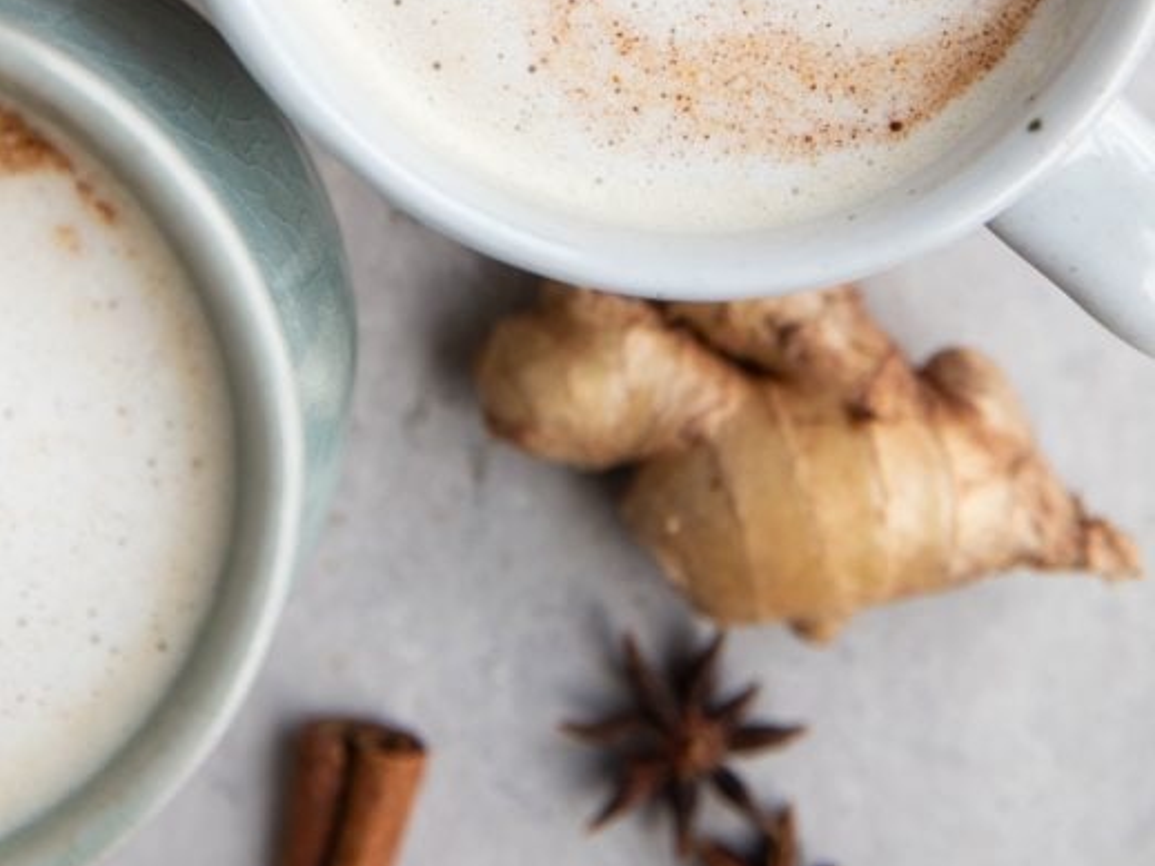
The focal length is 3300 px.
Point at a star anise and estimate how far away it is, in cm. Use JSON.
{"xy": [679, 737], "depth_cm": 37.5}
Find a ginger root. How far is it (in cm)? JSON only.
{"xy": [791, 450], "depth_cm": 36.2}
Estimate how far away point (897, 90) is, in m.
0.307
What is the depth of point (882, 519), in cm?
36.1
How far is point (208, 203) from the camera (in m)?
0.298
